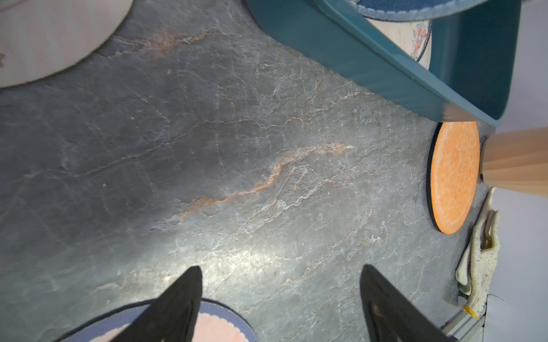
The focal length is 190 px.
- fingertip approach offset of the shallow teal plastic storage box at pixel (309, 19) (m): 0.071
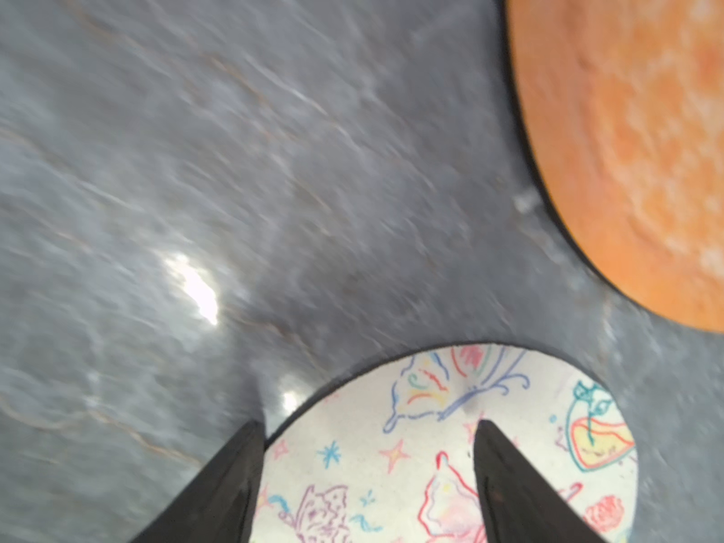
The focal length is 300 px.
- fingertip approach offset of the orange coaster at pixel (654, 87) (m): 0.037
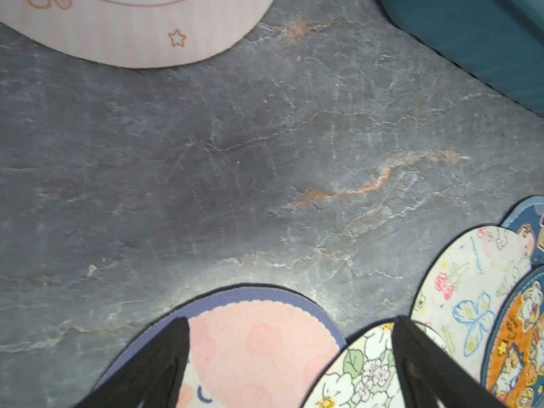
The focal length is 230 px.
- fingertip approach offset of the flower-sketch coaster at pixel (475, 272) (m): 0.107
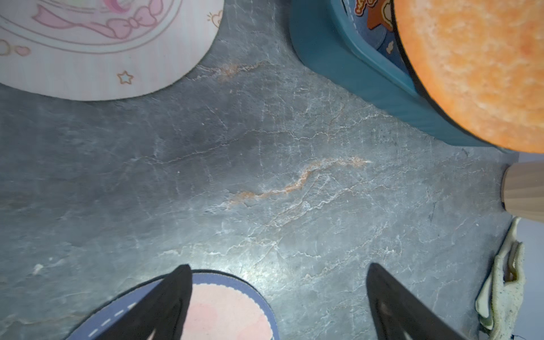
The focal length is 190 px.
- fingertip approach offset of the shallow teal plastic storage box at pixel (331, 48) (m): 0.100
